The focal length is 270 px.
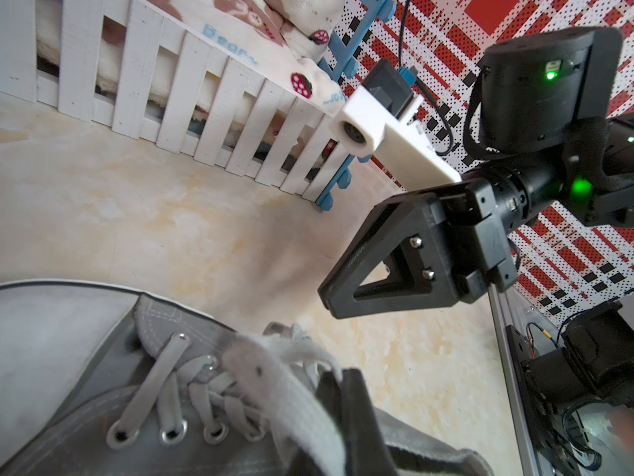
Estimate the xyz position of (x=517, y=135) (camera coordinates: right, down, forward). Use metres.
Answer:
(0.127, -0.061, 0.158)

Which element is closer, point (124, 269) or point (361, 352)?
point (124, 269)

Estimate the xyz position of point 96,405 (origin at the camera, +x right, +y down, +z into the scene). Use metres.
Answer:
(-0.077, 0.055, 0.101)

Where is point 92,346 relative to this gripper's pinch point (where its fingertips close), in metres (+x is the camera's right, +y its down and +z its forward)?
(-0.093, -0.011, 0.015)

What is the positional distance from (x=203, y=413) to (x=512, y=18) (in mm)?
684

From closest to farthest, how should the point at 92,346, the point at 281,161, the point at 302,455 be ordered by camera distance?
the point at 302,455 < the point at 92,346 < the point at 281,161

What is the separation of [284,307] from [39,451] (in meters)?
0.147

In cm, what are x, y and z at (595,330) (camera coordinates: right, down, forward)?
(34.3, 10.6, 30.2)

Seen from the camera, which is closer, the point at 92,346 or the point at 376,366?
the point at 92,346

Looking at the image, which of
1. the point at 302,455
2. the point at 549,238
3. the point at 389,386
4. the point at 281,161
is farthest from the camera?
the point at 549,238

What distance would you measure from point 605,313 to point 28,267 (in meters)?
0.532

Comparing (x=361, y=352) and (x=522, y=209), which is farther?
(x=361, y=352)

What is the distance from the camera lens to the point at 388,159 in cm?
17.4

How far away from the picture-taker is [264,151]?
29.0 cm

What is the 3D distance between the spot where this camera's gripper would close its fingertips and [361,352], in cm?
15.5

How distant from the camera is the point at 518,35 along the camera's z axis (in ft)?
1.501

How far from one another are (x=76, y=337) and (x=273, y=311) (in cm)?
12.3

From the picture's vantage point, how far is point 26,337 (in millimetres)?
103

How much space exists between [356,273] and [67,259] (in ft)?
0.540

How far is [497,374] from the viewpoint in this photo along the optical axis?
34.5 cm

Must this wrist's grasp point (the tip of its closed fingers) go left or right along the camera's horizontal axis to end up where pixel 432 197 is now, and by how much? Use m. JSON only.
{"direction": "right", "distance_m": 0.059}

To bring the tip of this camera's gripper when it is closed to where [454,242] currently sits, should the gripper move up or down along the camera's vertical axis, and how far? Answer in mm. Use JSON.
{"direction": "up", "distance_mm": 47}

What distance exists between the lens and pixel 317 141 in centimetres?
28.3

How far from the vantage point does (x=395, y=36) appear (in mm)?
536

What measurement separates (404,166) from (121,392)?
0.176 metres

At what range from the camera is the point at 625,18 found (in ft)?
1.312

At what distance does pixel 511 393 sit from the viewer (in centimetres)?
33.7
